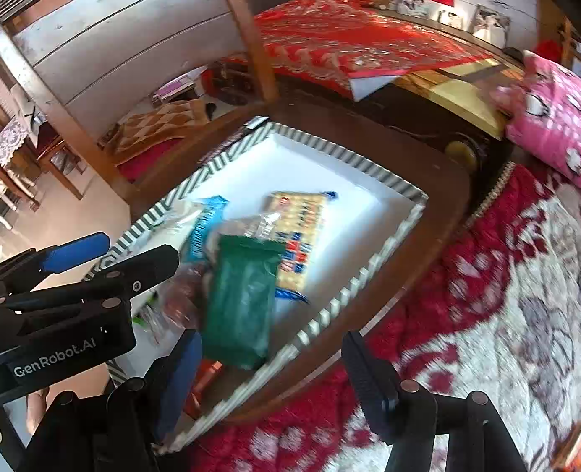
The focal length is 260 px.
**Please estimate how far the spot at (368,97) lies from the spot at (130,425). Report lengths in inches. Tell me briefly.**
About 27.5 in, straight-line.

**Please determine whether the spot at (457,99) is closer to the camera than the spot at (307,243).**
No.

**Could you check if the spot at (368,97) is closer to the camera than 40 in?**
Yes.

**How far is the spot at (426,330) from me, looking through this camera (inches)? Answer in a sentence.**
I'd estimate 8.0 in.

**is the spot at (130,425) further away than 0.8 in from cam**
Yes.

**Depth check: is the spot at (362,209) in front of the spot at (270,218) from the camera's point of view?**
No.

